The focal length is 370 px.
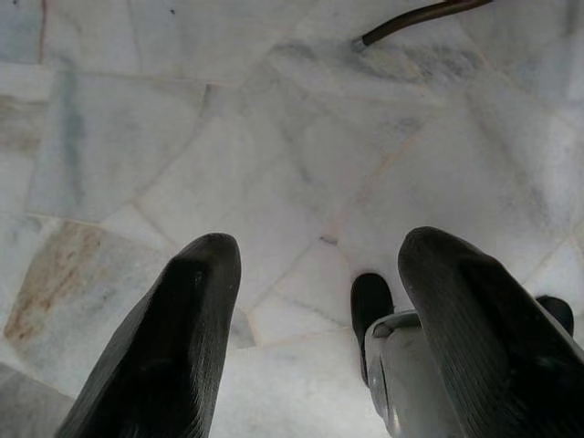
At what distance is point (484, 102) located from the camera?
68.1cm

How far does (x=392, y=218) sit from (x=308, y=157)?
0.631 feet

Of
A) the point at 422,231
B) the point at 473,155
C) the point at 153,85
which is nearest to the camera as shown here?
the point at 422,231

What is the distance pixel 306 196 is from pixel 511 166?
37.2 centimetres

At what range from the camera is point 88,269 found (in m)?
0.743

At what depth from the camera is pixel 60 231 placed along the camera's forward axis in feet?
2.494

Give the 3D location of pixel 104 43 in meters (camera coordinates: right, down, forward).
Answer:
(-0.430, -0.396, 0.827)

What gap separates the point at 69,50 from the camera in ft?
2.747

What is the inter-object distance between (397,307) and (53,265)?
0.683 meters

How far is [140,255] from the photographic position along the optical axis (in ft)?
2.396

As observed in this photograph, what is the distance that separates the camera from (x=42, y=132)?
2.658ft

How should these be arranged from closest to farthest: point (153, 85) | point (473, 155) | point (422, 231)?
point (422, 231) < point (473, 155) < point (153, 85)

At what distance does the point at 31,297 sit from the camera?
753 mm

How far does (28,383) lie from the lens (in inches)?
28.96

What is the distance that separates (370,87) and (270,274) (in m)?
0.400

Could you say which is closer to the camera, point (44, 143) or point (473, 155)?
point (473, 155)

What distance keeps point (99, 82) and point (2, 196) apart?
32.1cm

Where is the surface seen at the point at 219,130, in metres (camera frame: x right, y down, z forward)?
(-0.152, -0.178, 0.737)

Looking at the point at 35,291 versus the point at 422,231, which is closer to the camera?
the point at 422,231

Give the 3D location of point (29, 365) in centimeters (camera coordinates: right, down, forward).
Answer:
(-53.3, 29.0, 73.9)

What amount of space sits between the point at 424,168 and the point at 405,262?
2.030 ft

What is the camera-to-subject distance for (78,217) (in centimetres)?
75.8
